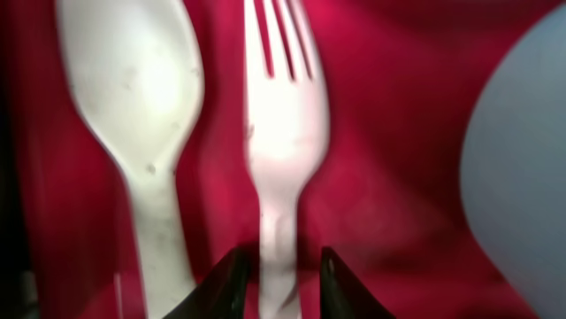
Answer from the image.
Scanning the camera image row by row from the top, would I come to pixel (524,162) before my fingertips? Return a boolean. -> True
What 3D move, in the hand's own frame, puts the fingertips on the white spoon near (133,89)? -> Left 3.9 centimetres; up 5.5 centimetres; forward 0.7 centimetres
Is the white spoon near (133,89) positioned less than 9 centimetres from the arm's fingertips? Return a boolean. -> True
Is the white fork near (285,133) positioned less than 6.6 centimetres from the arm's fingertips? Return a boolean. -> True
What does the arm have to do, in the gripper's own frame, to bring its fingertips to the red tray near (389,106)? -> Right 3.4 centimetres; up 4.8 centimetres; forward 1.7 centimetres
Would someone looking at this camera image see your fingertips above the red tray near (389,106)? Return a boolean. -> False
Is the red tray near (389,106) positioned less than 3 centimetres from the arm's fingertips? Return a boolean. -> False
